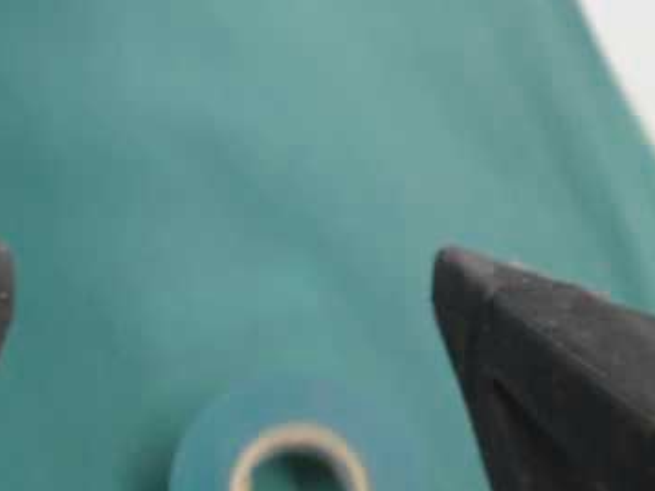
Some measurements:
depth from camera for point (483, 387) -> 15.0cm
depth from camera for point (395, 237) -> 37.0cm
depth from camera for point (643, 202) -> 38.5cm
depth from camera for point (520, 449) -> 14.1cm
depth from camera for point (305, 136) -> 37.7cm
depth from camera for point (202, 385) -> 34.4cm
